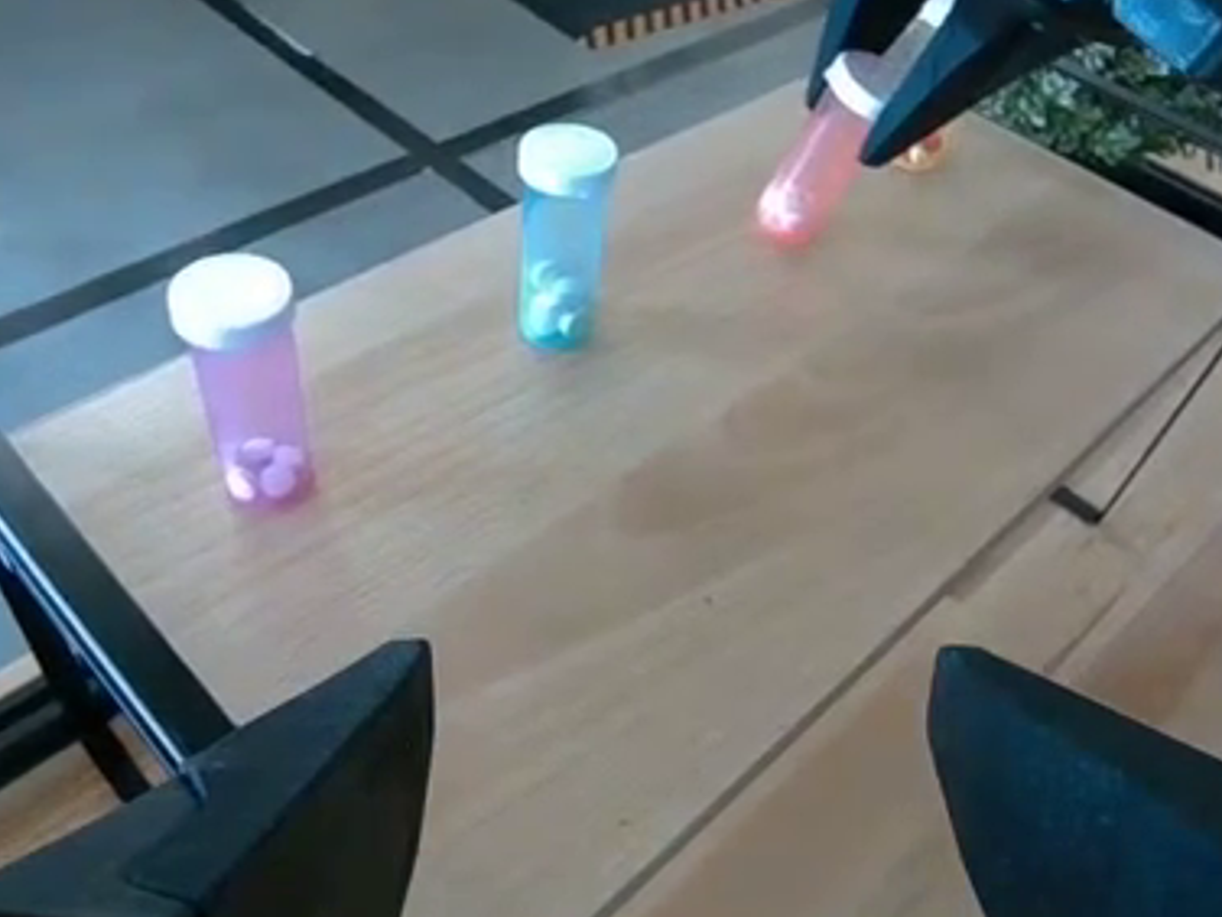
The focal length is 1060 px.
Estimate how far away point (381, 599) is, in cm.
25.3
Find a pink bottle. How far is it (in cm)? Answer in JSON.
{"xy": [229, 294], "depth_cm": 22.8}
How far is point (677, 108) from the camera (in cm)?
246.3
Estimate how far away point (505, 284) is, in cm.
33.9
